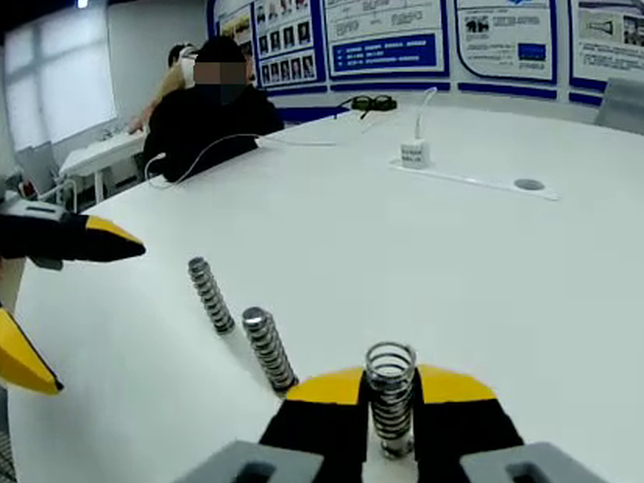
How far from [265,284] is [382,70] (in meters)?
2.542

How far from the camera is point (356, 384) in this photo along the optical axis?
9.2 cm

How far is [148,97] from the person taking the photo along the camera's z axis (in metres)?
3.811

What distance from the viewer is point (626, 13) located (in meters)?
0.851

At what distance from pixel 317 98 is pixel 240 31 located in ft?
5.308

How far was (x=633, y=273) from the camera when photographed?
0.579 ft

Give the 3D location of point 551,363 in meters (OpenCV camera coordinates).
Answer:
(0.127, 0.075, 0.146)

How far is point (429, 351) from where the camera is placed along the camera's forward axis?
18.1cm

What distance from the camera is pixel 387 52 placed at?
221.1 centimetres

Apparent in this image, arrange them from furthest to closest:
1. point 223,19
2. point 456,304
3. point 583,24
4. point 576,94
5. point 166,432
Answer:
point 223,19
point 576,94
point 583,24
point 456,304
point 166,432

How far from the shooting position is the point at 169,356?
0.691 feet

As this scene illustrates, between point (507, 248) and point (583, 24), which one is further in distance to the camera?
point (583, 24)

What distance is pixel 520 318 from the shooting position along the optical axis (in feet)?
0.599

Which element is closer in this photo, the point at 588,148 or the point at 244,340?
the point at 244,340

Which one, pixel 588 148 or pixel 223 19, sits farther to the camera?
pixel 223 19

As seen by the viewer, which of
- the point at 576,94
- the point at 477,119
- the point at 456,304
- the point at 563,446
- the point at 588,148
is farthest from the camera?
the point at 576,94

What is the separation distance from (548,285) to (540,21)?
2.035 metres

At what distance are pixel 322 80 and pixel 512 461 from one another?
3.228 meters

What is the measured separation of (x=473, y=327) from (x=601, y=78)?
2028 millimetres

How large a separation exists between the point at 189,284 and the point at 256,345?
16.1 cm

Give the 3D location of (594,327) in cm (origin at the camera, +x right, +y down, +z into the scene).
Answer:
(17.1, 6.2, 15.3)

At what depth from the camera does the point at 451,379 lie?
0.289ft

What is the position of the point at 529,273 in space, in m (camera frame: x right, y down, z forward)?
(0.158, 0.028, 0.217)
